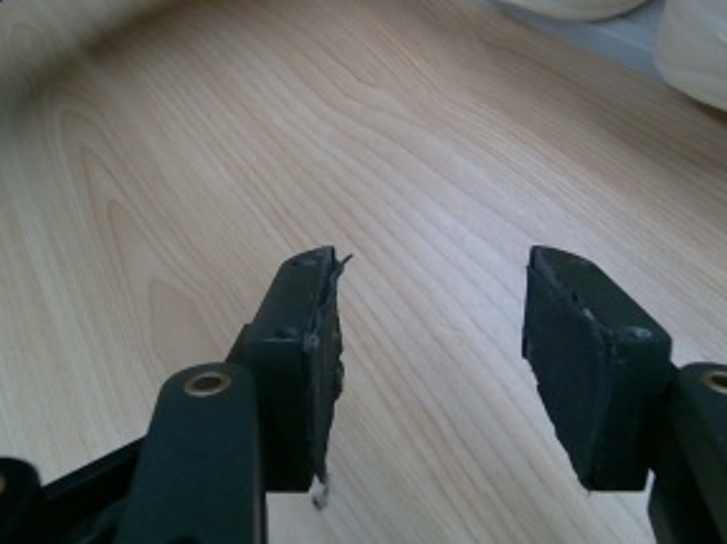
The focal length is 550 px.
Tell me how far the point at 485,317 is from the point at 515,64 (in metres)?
0.115

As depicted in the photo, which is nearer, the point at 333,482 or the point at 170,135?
the point at 333,482

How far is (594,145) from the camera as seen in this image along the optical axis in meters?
0.198

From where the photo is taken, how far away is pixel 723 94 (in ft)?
0.511

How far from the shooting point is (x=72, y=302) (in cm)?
24.7

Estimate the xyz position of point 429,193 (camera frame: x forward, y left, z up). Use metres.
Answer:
(0.212, -0.026, 0.030)

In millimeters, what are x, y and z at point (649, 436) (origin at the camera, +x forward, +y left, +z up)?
(73, -39, -22)

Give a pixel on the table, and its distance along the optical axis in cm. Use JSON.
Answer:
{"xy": [107, 213], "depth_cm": 26.6}

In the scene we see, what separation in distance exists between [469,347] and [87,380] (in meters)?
0.153

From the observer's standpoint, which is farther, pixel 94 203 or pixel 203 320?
pixel 94 203

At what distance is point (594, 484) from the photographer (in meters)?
0.077

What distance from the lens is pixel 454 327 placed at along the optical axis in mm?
184

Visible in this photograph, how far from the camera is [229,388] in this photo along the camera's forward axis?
7.0 centimetres

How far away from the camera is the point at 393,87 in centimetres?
24.4

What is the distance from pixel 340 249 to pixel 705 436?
16.3 cm

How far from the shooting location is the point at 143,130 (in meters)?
0.286

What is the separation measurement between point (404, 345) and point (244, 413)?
0.411 feet

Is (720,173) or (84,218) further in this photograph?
(84,218)
